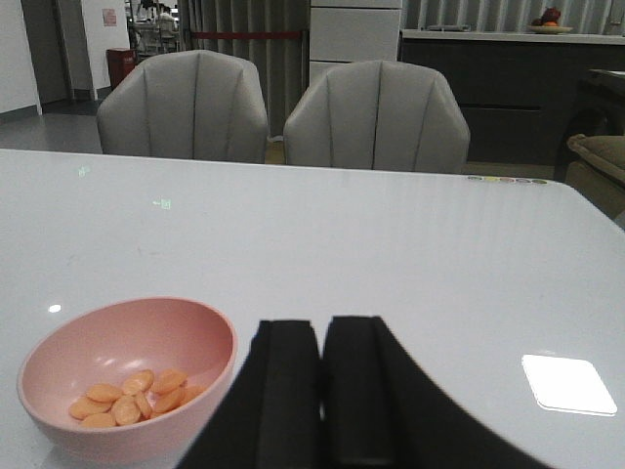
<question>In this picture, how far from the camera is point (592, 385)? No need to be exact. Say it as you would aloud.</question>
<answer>three hundred eighty-six millimetres</answer>
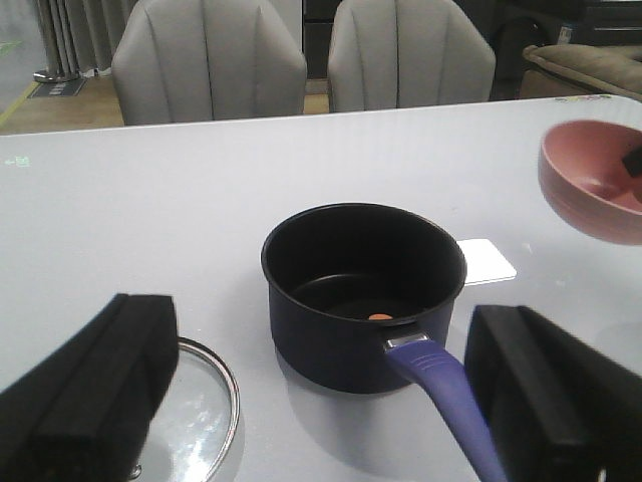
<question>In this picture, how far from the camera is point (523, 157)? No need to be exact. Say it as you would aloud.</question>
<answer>eight hundred two millimetres</answer>
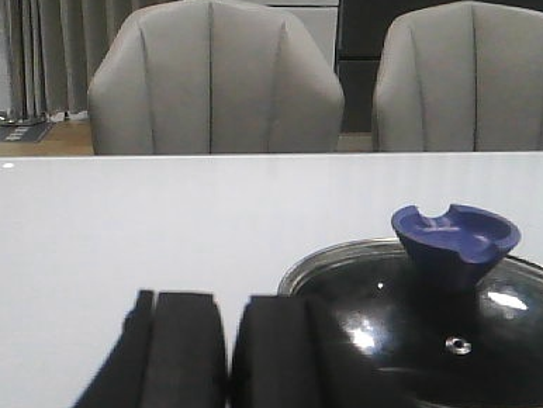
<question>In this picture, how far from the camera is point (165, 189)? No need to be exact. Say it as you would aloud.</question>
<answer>seven hundred eighty-seven millimetres</answer>
